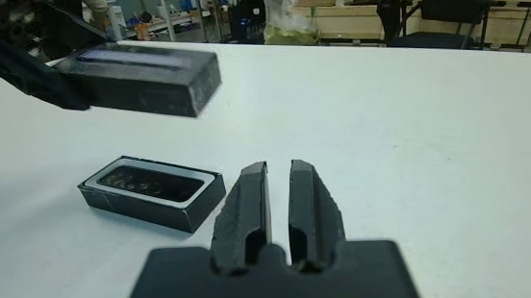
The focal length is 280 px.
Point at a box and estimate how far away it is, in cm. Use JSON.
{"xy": [168, 195], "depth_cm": 20.6}
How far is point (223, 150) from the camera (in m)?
0.298
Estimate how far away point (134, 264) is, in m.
0.184
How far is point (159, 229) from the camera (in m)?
0.208
